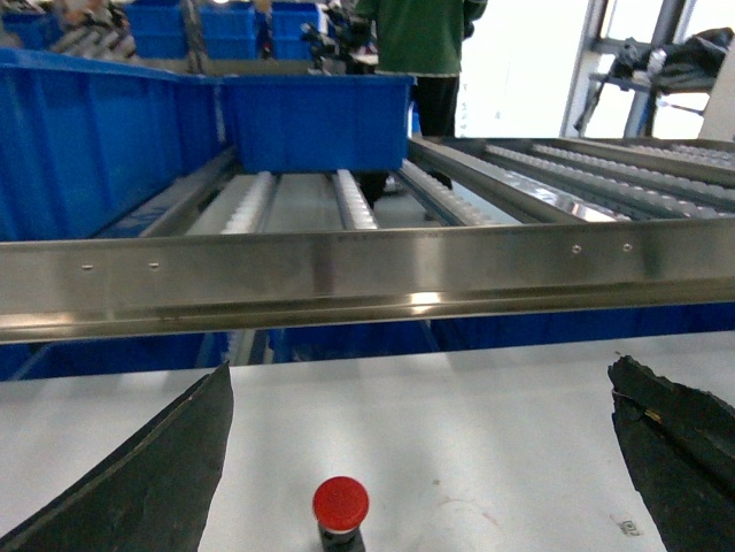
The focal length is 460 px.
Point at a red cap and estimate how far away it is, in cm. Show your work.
Pixel: (340, 497)
Edges: (312, 504), (368, 504)
Apparent size = 368 - 312 = 56 px
Physical size: about 3.6 cm
Distance from the camera = focal length * physical size / apparent size = 460 * 3.6 / 56 = 29.6 cm
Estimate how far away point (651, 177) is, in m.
0.919
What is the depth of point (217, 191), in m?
0.761
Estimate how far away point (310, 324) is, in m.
0.416
